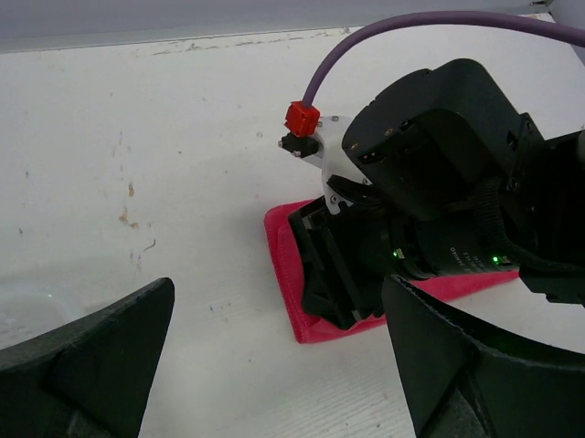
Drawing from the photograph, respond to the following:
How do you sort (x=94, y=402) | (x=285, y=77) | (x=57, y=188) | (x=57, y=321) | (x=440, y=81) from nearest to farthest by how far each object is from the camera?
(x=94, y=402) → (x=440, y=81) → (x=57, y=321) → (x=57, y=188) → (x=285, y=77)

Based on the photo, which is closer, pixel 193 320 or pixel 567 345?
pixel 193 320

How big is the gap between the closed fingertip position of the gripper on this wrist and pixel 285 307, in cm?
23.4

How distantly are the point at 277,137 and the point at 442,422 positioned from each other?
1.288 feet

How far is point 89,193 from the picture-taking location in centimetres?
37.1

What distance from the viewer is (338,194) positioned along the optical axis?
0.844 ft

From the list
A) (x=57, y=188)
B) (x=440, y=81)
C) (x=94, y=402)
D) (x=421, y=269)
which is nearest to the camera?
(x=94, y=402)

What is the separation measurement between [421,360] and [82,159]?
0.402 metres

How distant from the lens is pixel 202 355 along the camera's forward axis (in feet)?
1.117

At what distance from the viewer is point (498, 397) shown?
0.217 feet

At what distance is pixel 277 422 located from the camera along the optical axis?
0.334 meters

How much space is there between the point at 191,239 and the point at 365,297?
0.205 m

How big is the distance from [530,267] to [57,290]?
1.239ft

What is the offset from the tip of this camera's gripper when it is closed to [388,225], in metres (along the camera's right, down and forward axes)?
(0.065, -0.022, 0.080)

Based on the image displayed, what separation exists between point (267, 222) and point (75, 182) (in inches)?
8.10

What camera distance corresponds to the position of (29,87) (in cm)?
39.7

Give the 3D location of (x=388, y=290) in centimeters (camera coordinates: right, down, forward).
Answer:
(3.5, 2.7, 14.0)

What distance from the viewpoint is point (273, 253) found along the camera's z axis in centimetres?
38.6

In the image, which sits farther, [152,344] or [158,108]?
[158,108]

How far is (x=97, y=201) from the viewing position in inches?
14.55

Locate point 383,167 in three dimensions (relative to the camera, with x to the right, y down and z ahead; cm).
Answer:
(4.0, -2.5, 16.6)

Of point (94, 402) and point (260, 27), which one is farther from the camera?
point (260, 27)

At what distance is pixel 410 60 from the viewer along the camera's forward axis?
1.798ft

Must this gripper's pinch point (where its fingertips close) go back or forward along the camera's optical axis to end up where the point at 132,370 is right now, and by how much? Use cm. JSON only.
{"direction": "back", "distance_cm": 4.0}

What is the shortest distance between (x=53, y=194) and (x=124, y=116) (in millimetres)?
117

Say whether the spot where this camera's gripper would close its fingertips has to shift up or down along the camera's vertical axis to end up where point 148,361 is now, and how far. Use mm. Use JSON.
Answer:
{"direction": "down", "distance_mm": 23}

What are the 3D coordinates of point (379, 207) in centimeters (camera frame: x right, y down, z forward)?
(5.5, -1.0, 24.1)
